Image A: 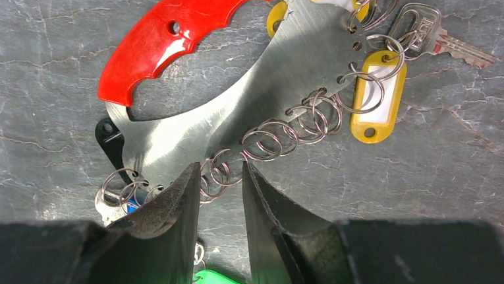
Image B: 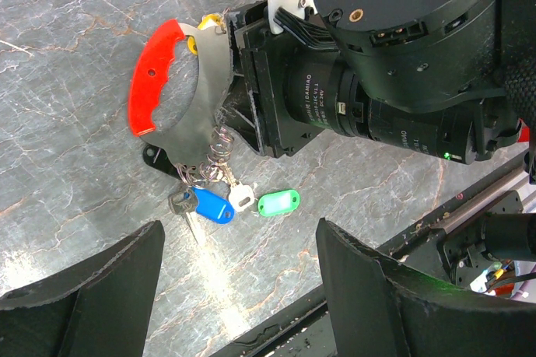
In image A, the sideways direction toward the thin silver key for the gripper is right.
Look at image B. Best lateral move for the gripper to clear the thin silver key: right.
